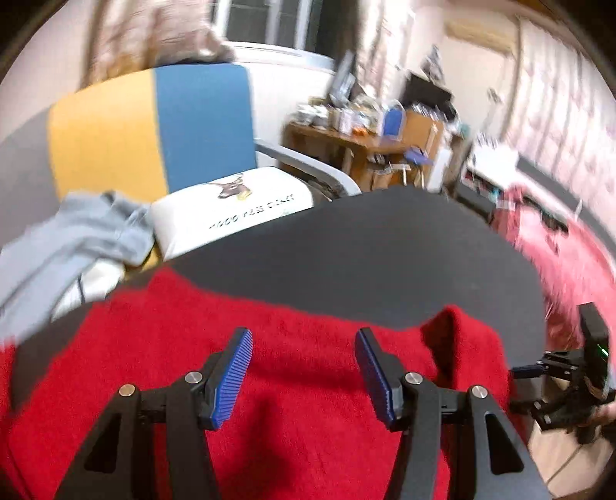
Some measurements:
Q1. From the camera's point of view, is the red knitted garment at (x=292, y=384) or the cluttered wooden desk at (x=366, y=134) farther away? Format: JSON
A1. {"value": "cluttered wooden desk"}

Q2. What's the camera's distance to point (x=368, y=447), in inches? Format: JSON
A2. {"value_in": 6.1}

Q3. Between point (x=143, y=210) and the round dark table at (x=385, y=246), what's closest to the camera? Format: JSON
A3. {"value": "round dark table at (x=385, y=246)"}

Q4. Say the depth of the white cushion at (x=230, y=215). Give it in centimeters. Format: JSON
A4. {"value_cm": 58.5}

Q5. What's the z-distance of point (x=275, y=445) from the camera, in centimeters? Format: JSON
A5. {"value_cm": 15.1}

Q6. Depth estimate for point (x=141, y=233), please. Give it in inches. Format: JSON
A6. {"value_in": 21.2}

